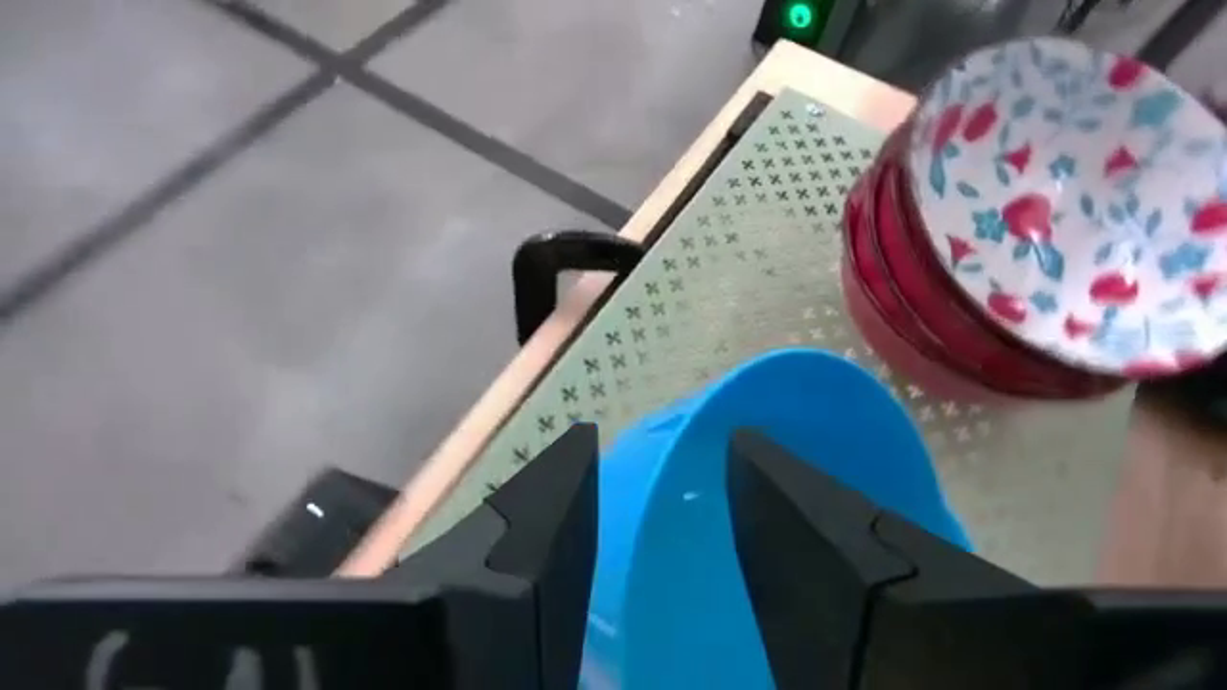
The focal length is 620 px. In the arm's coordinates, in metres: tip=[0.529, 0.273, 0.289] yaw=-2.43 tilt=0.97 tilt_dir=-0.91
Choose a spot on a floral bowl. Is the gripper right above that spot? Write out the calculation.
Floral bowl: pixel (1066, 154)
Going straight down, the gripper lands at: (622, 622)
Error right in the image: about 0.165 m
Error up in the image: about 0.150 m
Image right, in the arm's axes = (cos(yaw), sin(yaw)) = (cos(-2.43), sin(-2.43)) = (-0.757, -0.653)
Image up, in the arm's axes = (-sin(yaw), cos(yaw)) = (0.653, -0.757)
Move = error right * image right + error up * image up = 0.165 * (-0.757, -0.653) + 0.150 * (0.653, -0.757) = (-0.027, -0.221) m
New position = tip + move = (0.529, 0.273) + (-0.027, -0.221) = (0.502, 0.052) m
Distance to move = sqrt((-0.027)^2 + (-0.221)^2) = 0.223 m
Lined up (within 0.02 m)? 0.223 >= 0.02, so no
